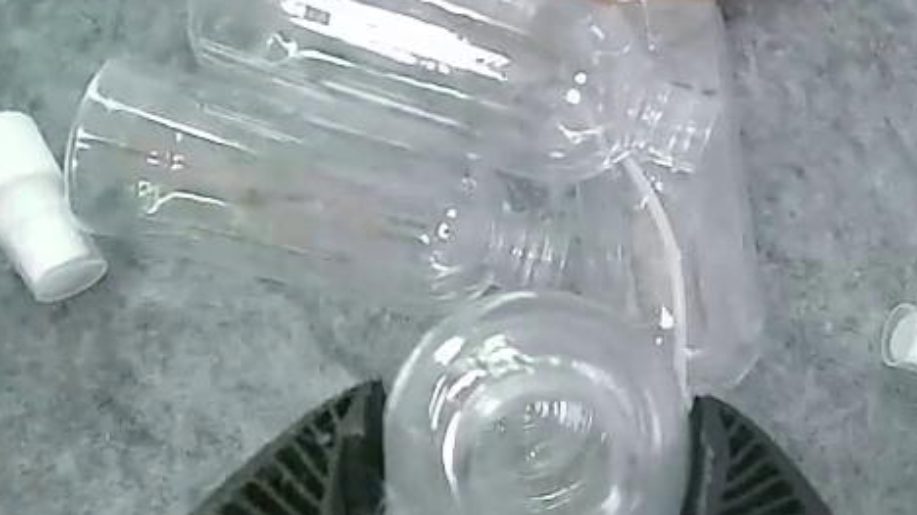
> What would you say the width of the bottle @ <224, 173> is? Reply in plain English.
The bottle @ <224, 173> has a width of 4.7 cm.
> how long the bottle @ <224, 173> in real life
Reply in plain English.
Based on the photo, the length of the bottle @ <224, 173> is estimated at 13.0 cm.
